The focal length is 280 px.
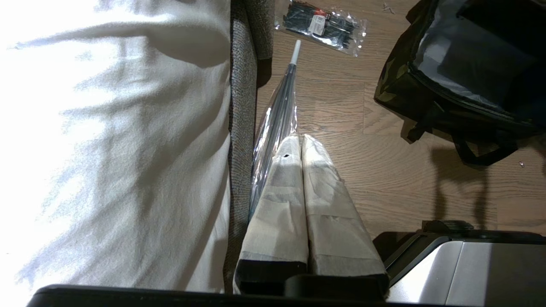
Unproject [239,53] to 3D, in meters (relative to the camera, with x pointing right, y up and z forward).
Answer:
(-0.043, 0.149, 0.390)

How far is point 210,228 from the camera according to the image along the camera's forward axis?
265 millimetres

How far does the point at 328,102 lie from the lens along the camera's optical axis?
2.280 ft

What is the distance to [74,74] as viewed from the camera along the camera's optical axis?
0.127 metres

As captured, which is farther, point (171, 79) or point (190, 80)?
point (190, 80)

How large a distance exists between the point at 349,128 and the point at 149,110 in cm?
58.9

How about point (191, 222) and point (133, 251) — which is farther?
point (191, 222)

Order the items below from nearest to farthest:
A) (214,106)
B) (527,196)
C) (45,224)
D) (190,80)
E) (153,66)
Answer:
(45,224), (153,66), (190,80), (214,106), (527,196)

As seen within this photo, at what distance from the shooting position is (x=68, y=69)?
126 mm

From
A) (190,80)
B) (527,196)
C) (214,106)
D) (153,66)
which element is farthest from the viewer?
(527,196)

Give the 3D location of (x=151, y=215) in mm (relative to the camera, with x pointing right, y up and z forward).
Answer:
(-71, -34, 165)

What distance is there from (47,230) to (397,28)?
0.808 m

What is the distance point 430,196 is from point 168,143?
66.1cm

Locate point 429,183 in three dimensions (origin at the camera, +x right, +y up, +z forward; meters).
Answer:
(0.387, -0.059, 0.659)

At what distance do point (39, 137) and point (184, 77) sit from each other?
0.106 metres

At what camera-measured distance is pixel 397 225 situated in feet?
2.144

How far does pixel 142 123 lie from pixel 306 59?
62.3cm

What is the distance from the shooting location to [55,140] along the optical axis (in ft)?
0.394

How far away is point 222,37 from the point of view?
0.287 metres

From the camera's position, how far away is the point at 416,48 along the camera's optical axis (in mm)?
549

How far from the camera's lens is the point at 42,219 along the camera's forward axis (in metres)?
0.115

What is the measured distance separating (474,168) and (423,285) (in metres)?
0.416

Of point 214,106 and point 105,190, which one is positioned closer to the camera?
point 105,190
